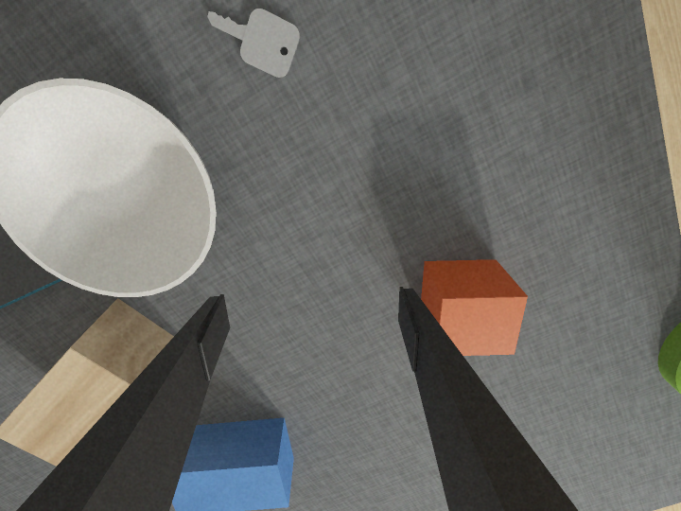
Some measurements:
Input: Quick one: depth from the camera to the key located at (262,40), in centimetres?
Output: around 19.2 centimetres
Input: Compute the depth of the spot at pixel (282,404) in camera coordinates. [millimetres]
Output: around 308 millimetres
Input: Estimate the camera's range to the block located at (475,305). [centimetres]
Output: around 21.3 centimetres
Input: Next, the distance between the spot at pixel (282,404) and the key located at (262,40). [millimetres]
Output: around 258 millimetres
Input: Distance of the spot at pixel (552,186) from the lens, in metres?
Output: around 0.232 metres
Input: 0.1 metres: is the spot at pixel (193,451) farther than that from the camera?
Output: yes
